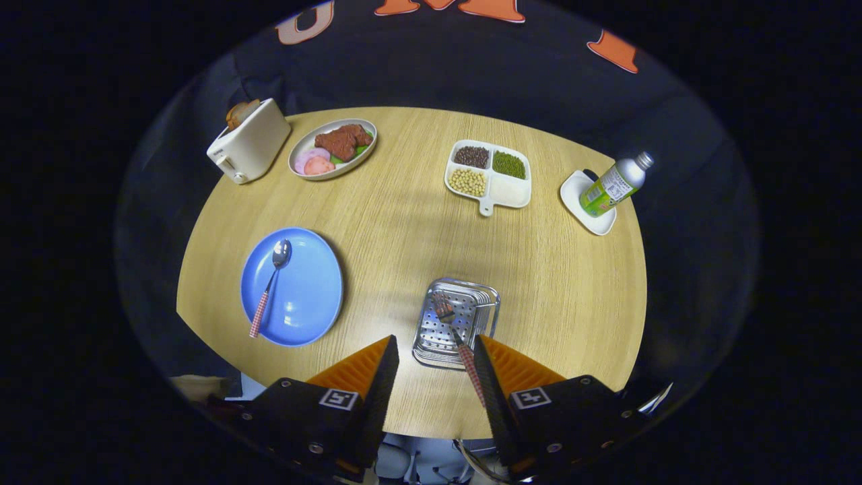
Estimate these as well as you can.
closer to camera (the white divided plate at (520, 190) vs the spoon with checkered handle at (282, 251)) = spoon with checkered handle
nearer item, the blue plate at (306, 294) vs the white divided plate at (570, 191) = blue plate
